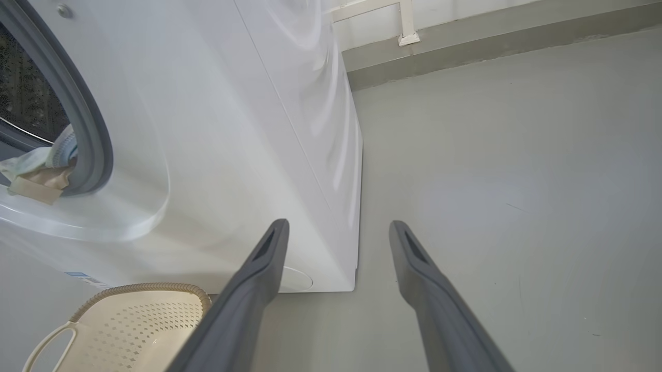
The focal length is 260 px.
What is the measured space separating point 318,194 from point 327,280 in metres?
0.15

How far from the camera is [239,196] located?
23.8 centimetres

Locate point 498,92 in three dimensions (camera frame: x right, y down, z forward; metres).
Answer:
(0.428, -0.240, 0.640)

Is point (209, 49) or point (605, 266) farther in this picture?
point (605, 266)

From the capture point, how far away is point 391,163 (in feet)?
1.93

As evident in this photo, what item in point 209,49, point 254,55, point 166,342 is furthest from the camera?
point 166,342

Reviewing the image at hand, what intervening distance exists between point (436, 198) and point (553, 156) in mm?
229

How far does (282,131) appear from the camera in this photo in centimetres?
22.0

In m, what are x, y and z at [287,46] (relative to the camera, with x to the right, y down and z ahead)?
(-0.044, -0.140, 0.252)

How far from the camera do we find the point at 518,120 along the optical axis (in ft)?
1.81

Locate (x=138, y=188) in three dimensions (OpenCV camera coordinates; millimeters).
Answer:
(-215, 4, 276)

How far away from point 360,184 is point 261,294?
48.8cm

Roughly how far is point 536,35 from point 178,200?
0.97 m

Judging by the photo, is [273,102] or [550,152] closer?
[273,102]

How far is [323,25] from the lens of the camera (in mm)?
408

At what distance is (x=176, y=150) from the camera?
0.20 metres

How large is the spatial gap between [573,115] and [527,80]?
6.89 inches

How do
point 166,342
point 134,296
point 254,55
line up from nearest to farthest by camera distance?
1. point 254,55
2. point 134,296
3. point 166,342

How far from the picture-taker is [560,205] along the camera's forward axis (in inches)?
15.59

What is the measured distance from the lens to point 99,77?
0.587ft

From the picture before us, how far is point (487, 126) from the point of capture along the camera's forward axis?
0.57 metres

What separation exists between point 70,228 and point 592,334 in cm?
70.3

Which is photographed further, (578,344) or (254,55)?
(578,344)
